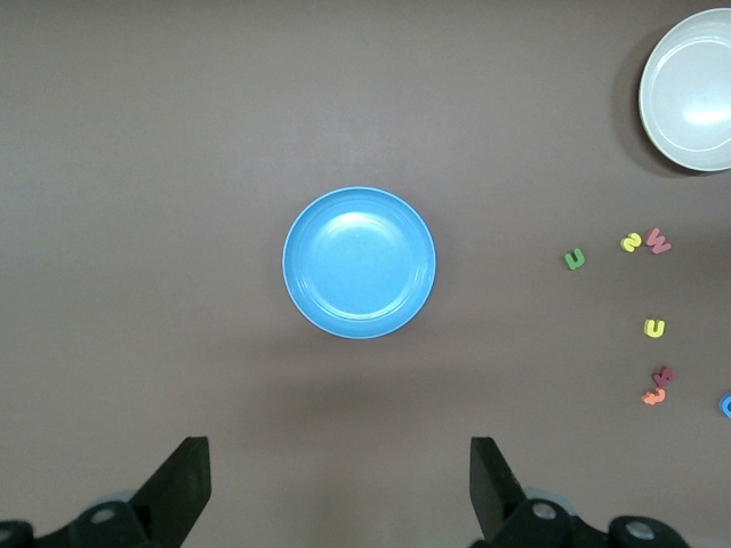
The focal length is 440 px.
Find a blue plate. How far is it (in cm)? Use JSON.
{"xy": [359, 262], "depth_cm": 59.1}
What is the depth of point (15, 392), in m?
0.61
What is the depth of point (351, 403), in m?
0.62
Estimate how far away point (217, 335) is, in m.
0.60
